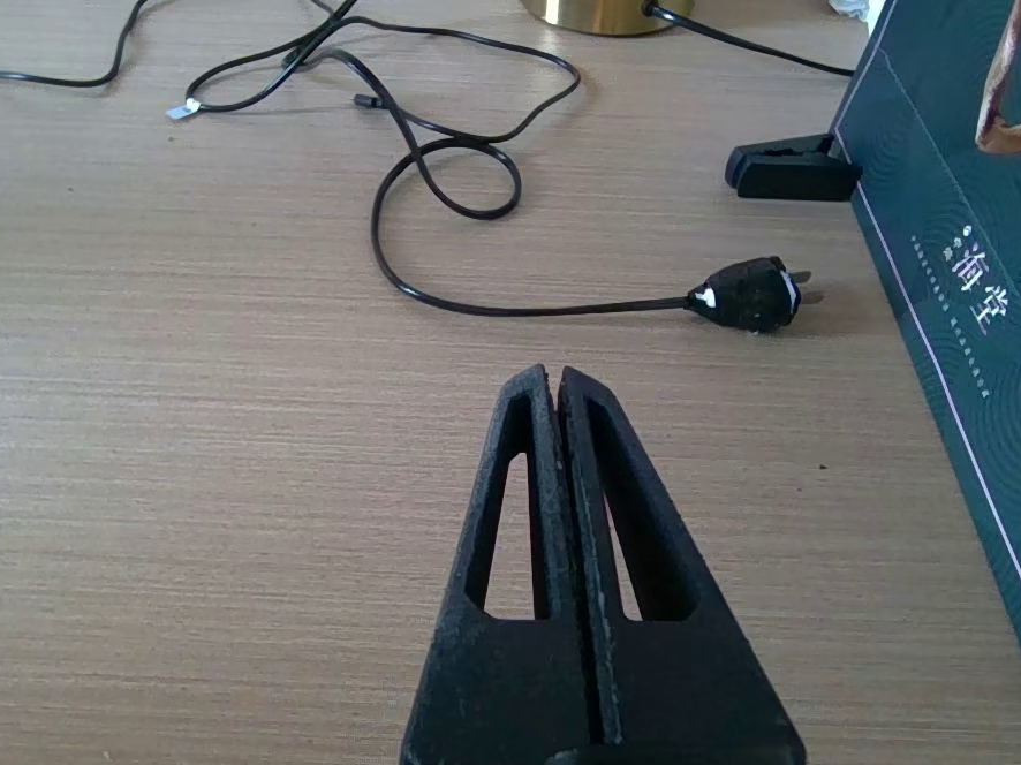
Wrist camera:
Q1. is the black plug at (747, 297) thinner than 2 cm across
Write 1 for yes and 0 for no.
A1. 0

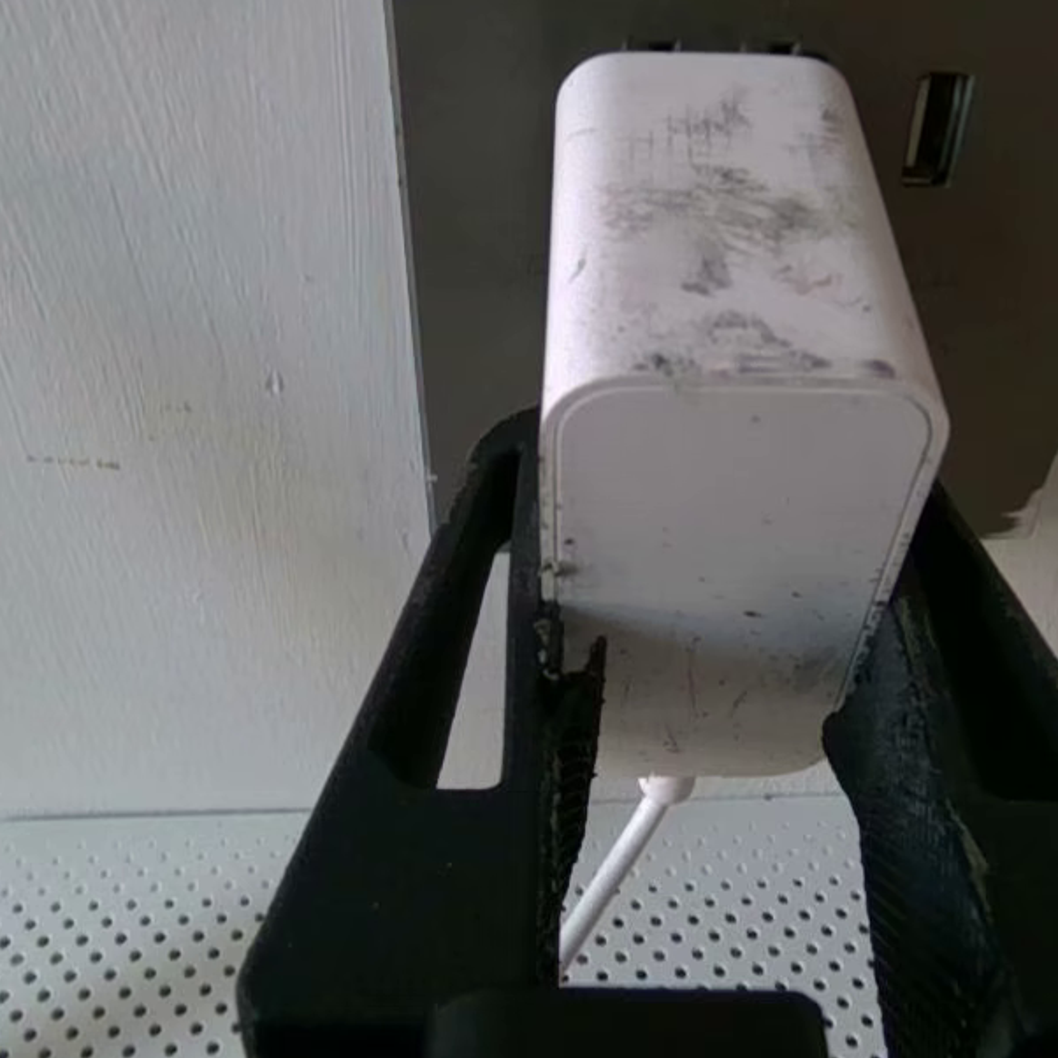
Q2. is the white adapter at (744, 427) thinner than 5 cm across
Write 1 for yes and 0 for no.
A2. 1

